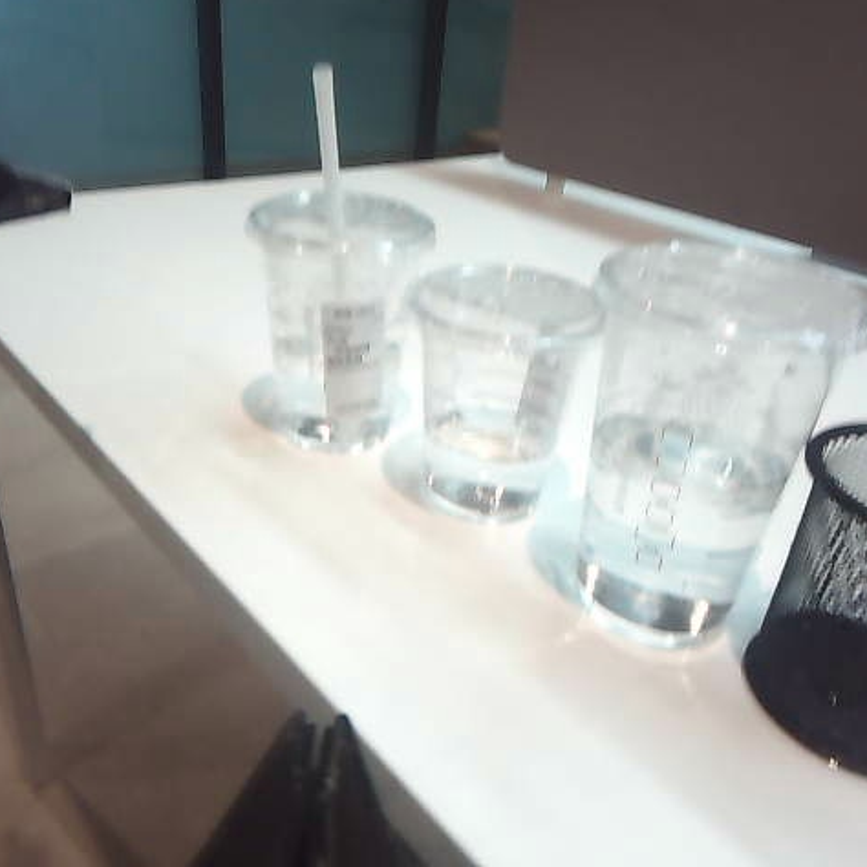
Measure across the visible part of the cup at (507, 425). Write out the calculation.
Physical size ≈ 12.4 cm
Edges: (507, 266), (507, 518)
Size in the image = 518 − 266 = 252 px
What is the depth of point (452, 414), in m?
0.382
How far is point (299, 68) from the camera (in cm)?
313.6
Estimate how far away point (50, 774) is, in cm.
110.3
